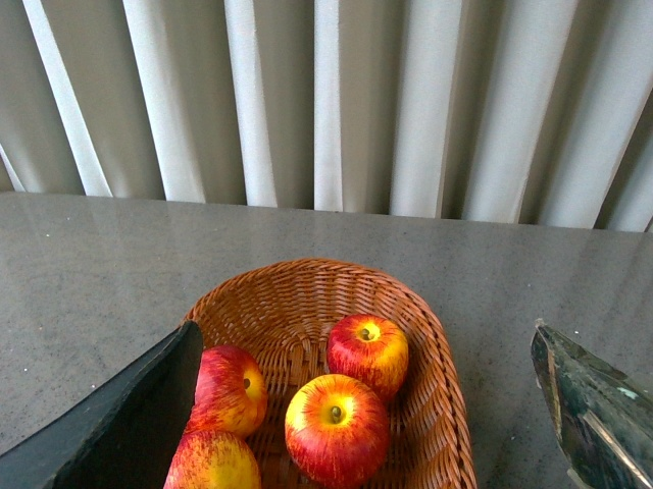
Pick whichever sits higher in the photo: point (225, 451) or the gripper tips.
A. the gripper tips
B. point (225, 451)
A.

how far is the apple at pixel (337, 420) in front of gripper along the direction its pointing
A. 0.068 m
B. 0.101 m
B.

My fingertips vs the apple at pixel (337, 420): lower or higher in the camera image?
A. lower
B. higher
B.

